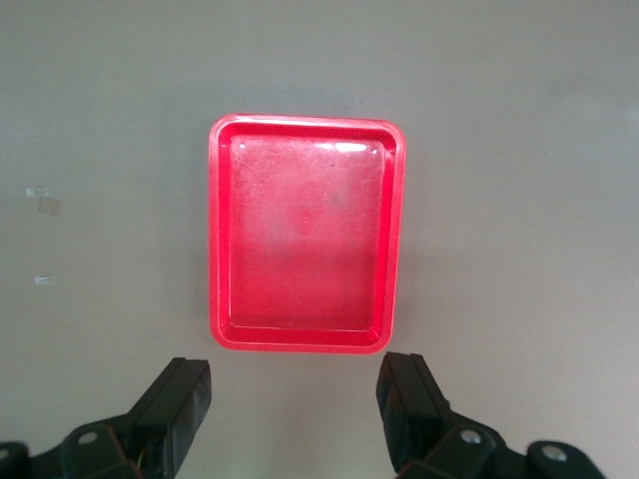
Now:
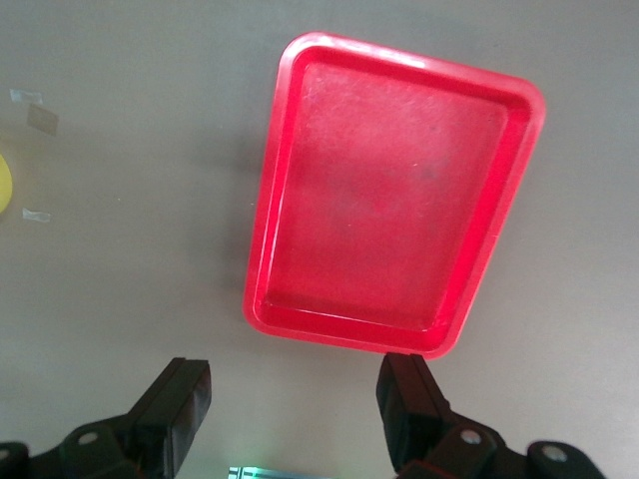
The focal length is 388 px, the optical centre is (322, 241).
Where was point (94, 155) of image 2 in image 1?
[86, 226]
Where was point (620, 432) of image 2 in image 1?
[570, 404]
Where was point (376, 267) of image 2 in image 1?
[314, 281]
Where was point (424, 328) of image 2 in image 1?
[364, 328]
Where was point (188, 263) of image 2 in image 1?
[164, 301]
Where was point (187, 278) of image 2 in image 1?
[165, 314]
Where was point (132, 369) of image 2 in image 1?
[128, 405]
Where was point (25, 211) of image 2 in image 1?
[37, 277]
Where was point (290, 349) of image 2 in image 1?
[258, 366]
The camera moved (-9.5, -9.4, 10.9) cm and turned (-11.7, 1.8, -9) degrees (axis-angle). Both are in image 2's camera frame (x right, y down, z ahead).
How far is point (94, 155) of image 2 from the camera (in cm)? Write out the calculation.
In image 1: (86, 226)
Lens distortion: small
Without the rotation = (86, 226) rotated by (11.7, -1.8, 9) degrees = (71, 103)
Shift in y = 103 - 155 = -52 px
Pixels from centre = 103 - 241 = -138 px
Depth = (focal length * move down - pixels from centre * move ahead) / shift = (388 * (-9.4) - (-138) * 10.9) / (-52) = (-3647.2 - (-1504.2)) / (-52) = -2143 / (-52) = 41.2 cm
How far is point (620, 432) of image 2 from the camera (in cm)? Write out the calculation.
In image 1: (570, 404)
Lens distortion: small
Without the rotation = (570, 404) rotated by (11.7, -1.8, 9) degrees = (517, 347)
Shift in x = 517 - 620 = -103 px
Pixels from centre = 517 - 322 = 195 px
Depth = (focal length * move right - pixels from centre * move ahead) / shift = (388 * (-9.5) - 195 * 10.9) / (-103) = (-3686 - 2125.5) / (-103) = -5811.5 / (-103) = 56.4 cm
